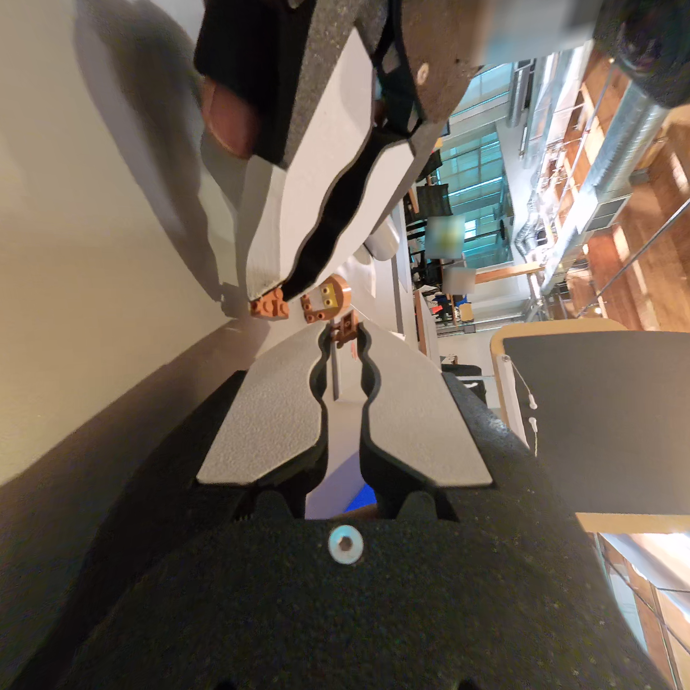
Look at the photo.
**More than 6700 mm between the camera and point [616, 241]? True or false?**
False.

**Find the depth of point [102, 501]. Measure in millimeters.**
83 mm.

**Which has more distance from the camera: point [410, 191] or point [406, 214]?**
Point [406, 214].

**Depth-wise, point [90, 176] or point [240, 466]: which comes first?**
Point [240, 466].

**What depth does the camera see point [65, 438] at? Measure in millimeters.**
78 mm.

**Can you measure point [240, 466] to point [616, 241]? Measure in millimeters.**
5961 mm.

